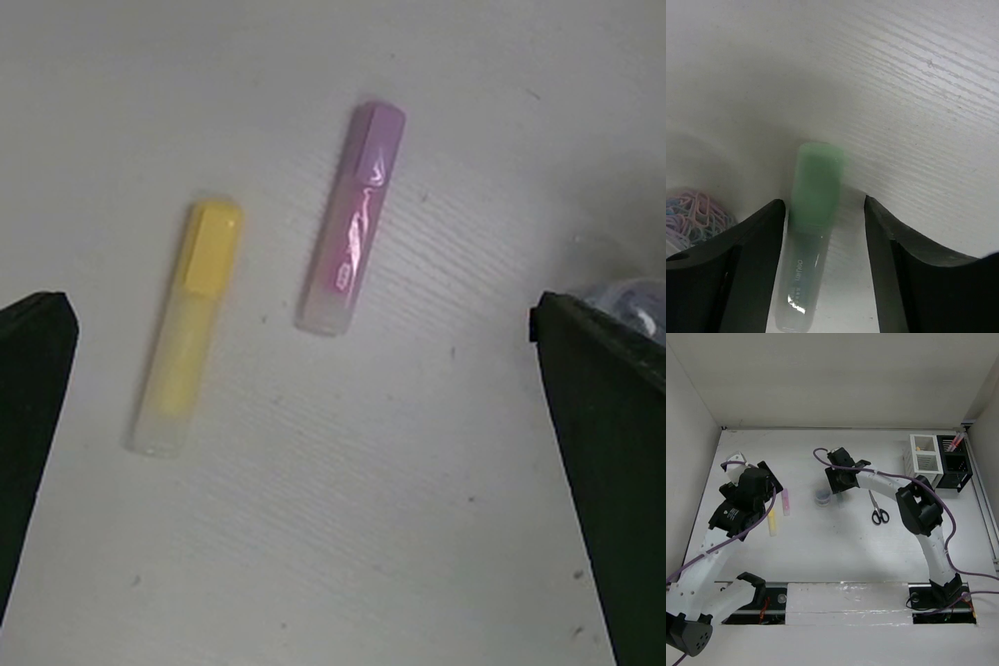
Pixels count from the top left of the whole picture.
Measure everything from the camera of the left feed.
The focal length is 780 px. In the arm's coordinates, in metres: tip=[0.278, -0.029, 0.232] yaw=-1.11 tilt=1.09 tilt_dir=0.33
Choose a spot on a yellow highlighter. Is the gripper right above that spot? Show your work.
Yellow highlighter: at (190, 323)
Spot straight below the gripper: (205, 342)
Offset right in the image ≈ -0.007 m
Offset up in the image ≈ 0.009 m
Image right, in the arm's axes = (cos(yaw), sin(yaw)) = (cos(-1.11), sin(-1.11)) = (0.445, -0.896)
Image up, in the arm's axes = (-sin(yaw), cos(yaw)) = (0.896, 0.445)
Move = offset right * image right + offset up * image up = -0.007 * (0.445, -0.896) + 0.009 * (0.896, 0.445) = (0.005, 0.010) m
New position = tip + move = (0.278, -0.029) + (0.005, 0.010) = (0.283, -0.019) m
Distance to move = sqrt(0.005^2 + 0.010^2) = 0.011 m
Lined up (within 0.02 m)? 0.011 < 0.02, so yes
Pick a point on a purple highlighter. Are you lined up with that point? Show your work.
Purple highlighter: at (356, 216)
Spot straight below the gripper: (205, 342)
Offset right in the image ≈ 0.071 m
Offset up in the image ≈ 0.061 m
Image right, in the arm's axes = (cos(yaw), sin(yaw)) = (cos(-1.11), sin(-1.11)) = (0.445, -0.896)
Image up, in the arm's axes = (-sin(yaw), cos(yaw)) = (0.896, 0.445)
Move = offset right * image right + offset up * image up = 0.071 * (0.445, -0.896) + 0.061 * (0.896, 0.445) = (0.086, -0.036) m
New position = tip + move = (0.278, -0.029) + (0.086, -0.036) = (0.364, -0.065) m
Distance to move = sqrt(0.086^2 + (-0.036)^2) = 0.093 m
Lined up (within 0.02 m)? 0.093 >= 0.02, so no
